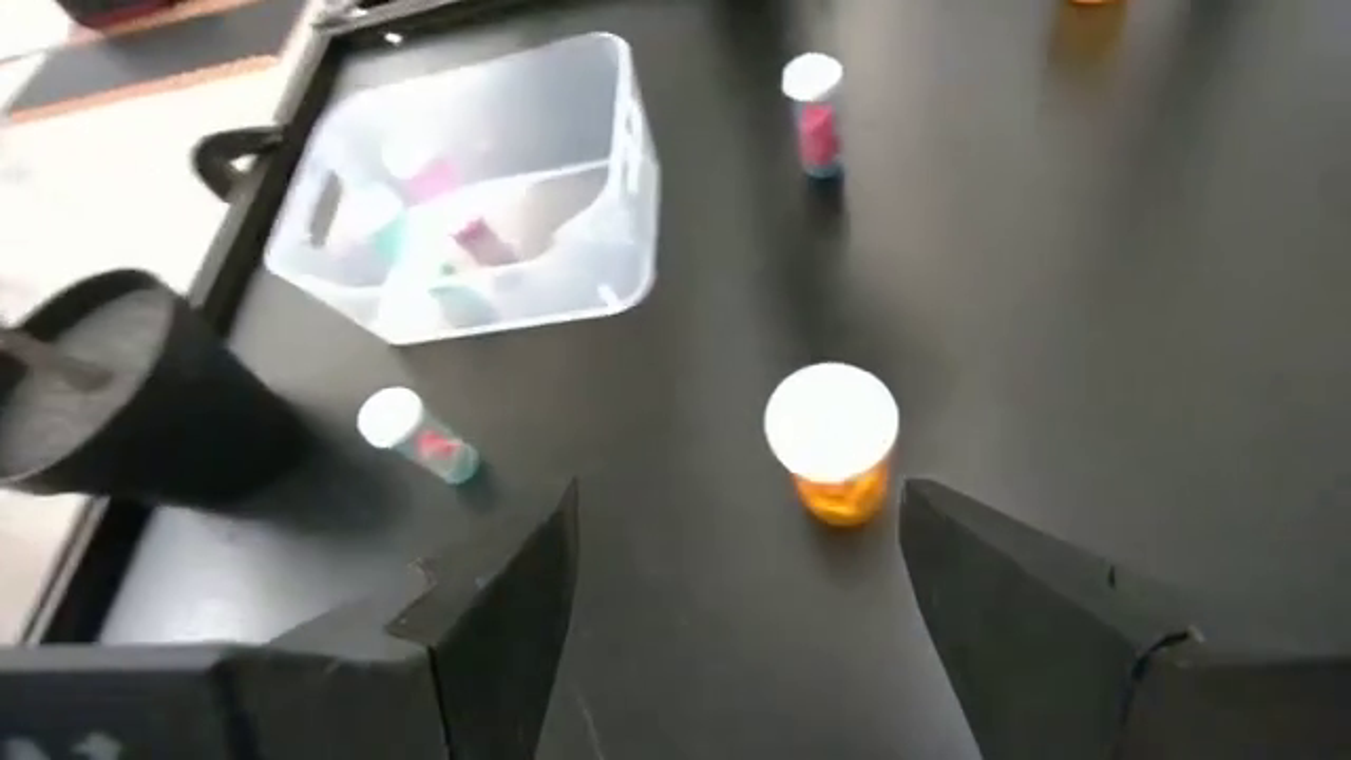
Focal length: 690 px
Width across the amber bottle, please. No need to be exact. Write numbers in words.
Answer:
forty-four millimetres
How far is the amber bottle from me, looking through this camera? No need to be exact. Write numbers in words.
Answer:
two hundred forty-one millimetres
